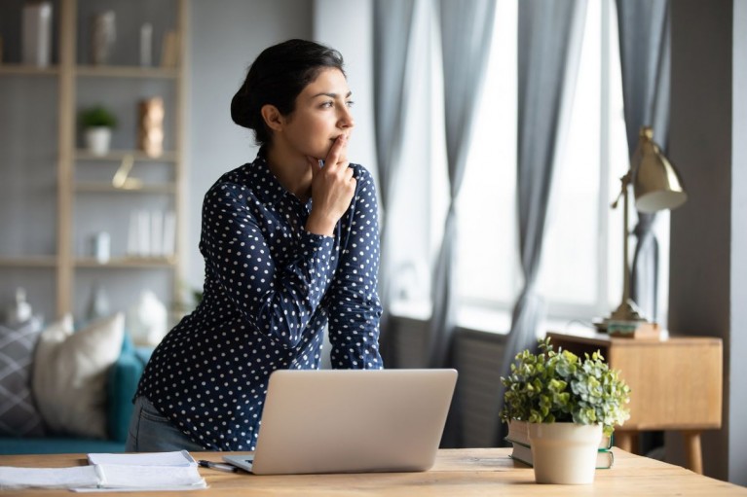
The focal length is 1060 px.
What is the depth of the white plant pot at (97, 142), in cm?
622.3
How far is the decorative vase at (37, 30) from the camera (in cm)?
613.3
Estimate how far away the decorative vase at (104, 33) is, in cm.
621.9
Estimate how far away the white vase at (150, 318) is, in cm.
606.6
